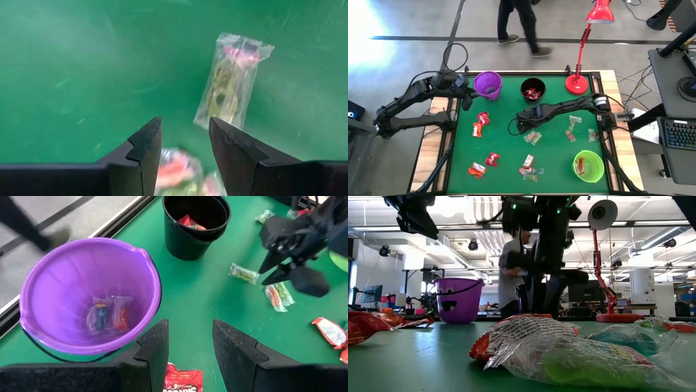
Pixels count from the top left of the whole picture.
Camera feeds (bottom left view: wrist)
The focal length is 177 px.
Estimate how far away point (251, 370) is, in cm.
6.3
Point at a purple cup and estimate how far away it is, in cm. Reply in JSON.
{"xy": [81, 277], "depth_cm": 29.4}
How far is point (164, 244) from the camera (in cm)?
45.2
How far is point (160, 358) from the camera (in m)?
0.07
